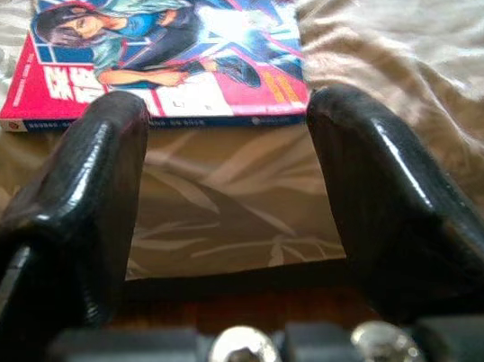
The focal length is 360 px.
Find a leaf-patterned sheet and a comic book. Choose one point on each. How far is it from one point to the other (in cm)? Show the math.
Leaf-patterned sheet: pixel (406, 21), depth ≈ 29.6 cm
Comic book: pixel (201, 43), depth ≈ 27.8 cm
Offset across the image ≈ 17.1 cm
Depth offset = 29.6 - 27.8 = 1.8 cm
Distance = √(offset across the image² + depth offset²) = √(17.1² + 1.8²) = 17.2 cm
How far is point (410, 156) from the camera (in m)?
0.061
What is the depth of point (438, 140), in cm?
25.8
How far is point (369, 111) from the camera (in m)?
0.071
